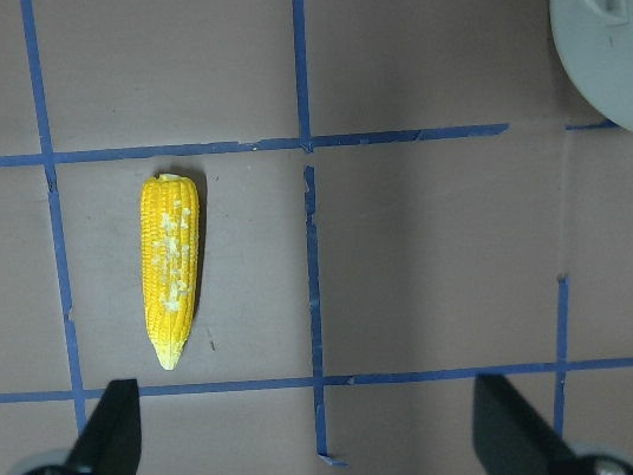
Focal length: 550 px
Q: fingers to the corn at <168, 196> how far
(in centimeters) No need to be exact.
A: 33
